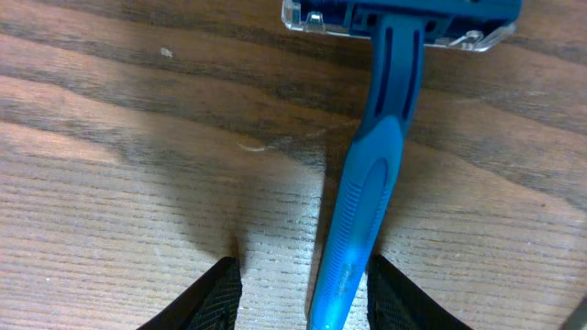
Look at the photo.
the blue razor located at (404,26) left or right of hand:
Right
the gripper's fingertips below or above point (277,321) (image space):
Above
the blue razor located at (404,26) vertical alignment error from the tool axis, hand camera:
Up 7 cm
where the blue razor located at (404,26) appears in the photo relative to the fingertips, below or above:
Above
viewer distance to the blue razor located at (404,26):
5 cm
